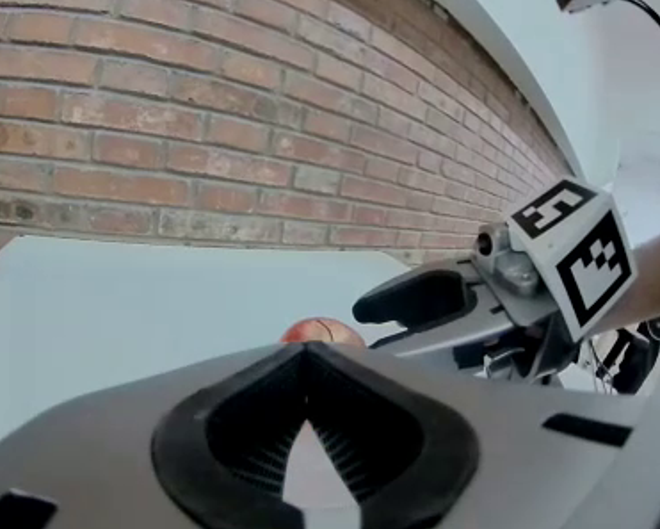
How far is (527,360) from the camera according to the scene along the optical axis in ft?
0.519

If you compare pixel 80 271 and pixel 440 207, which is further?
pixel 440 207

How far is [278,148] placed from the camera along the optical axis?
47.1 centimetres

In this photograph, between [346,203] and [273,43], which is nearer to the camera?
[273,43]

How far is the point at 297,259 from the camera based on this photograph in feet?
1.837

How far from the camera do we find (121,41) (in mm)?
250

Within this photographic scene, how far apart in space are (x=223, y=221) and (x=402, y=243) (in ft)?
1.736

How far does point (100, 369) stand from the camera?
0.602 ft

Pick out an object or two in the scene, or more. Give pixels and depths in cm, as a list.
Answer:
- apple (319, 333): 20.7 cm

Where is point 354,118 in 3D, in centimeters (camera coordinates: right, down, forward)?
(5.9, -31.7, 53.3)

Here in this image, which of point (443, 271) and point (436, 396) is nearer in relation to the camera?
point (436, 396)

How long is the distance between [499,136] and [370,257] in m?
0.781

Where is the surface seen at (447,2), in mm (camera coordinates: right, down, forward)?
(314, -632, 456)

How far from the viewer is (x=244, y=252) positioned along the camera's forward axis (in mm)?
513

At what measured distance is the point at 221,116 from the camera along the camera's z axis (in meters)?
0.389

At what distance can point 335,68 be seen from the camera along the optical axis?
45.7 centimetres

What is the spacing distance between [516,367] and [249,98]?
0.509 m

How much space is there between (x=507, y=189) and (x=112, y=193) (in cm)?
143.8
